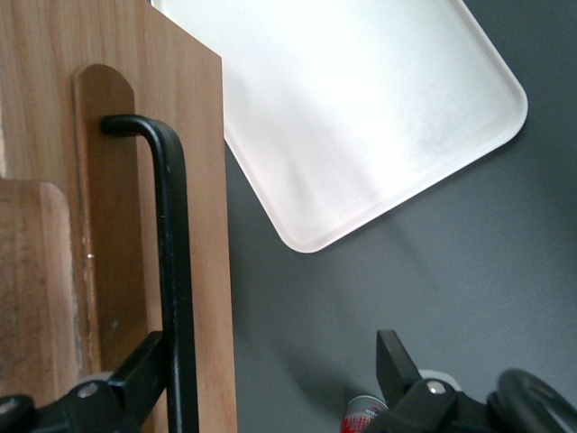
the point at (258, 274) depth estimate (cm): 41.3
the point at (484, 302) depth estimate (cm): 33.4
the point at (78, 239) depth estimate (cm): 13.1
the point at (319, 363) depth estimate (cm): 39.5
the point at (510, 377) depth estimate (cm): 9.6
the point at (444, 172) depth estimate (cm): 33.7
